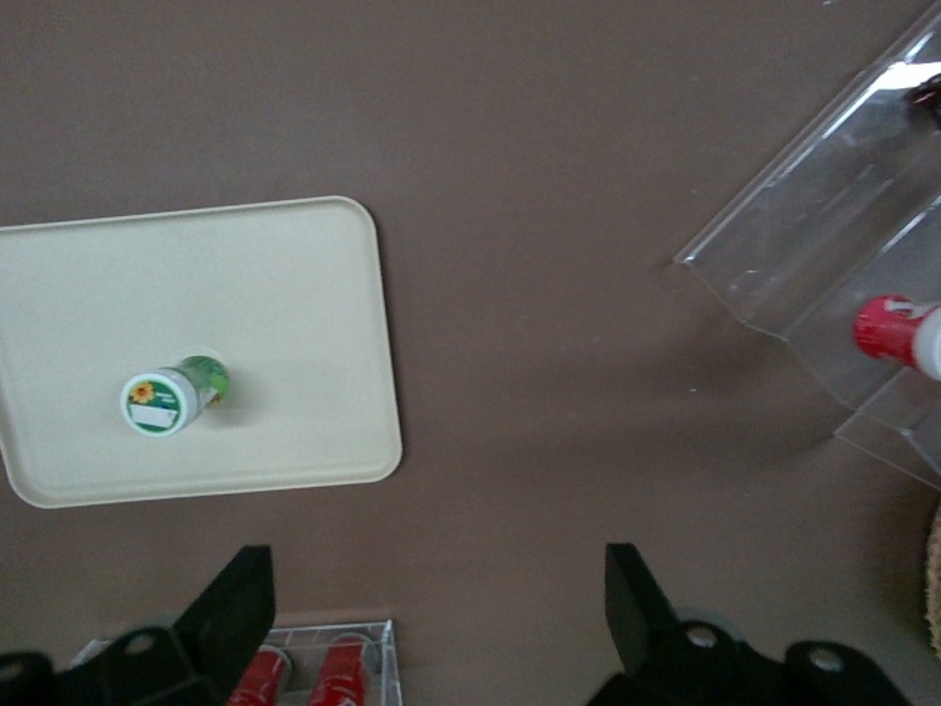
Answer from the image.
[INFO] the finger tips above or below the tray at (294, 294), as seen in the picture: below
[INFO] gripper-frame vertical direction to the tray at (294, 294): up
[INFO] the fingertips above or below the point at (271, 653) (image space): above
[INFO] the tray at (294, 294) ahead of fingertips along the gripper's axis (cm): 37.7
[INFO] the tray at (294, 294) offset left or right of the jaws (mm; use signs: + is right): -160
